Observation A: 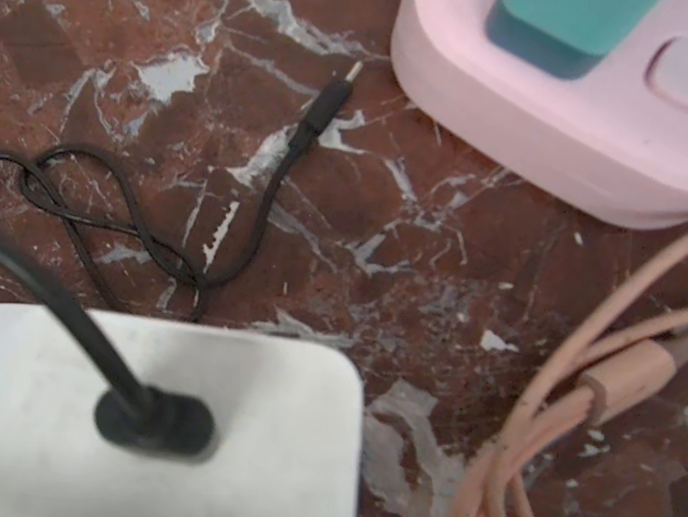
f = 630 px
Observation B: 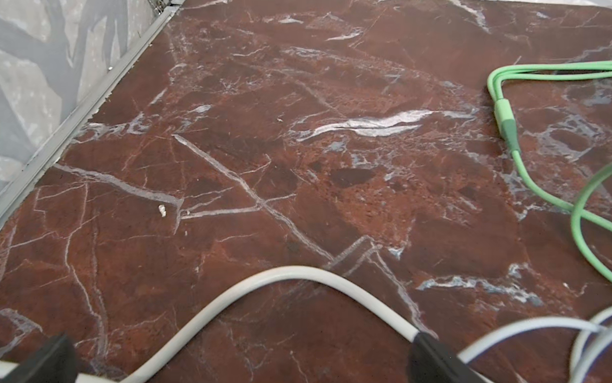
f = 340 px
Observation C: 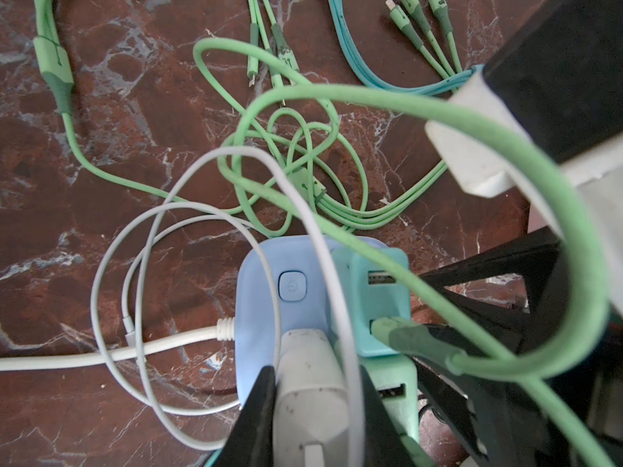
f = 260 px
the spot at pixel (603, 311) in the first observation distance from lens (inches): 7.3
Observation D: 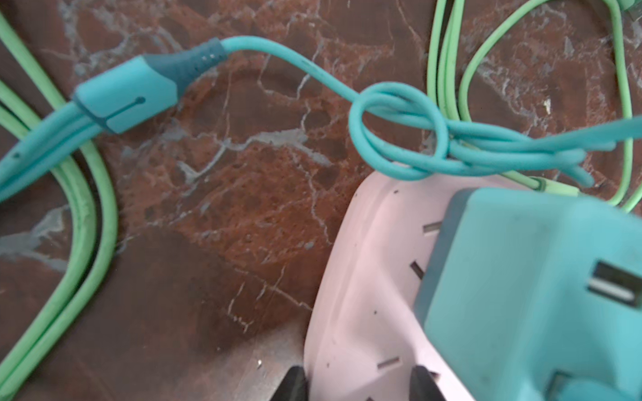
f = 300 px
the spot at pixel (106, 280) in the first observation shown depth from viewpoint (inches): 6.8
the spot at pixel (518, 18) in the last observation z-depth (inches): 5.1
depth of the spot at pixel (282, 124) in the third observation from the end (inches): 9.8
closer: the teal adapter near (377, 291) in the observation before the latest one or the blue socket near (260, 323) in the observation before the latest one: teal adapter
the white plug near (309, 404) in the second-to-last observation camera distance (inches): 2.8
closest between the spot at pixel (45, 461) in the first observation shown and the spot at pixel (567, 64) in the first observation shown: spot at pixel (45, 461) in the first observation shown
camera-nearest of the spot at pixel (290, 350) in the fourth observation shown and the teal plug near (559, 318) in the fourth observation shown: teal plug near (559, 318) in the fourth observation shown
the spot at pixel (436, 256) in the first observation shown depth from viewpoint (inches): 7.7
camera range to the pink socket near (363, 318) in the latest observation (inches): 3.5
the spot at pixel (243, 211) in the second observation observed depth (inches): 8.1
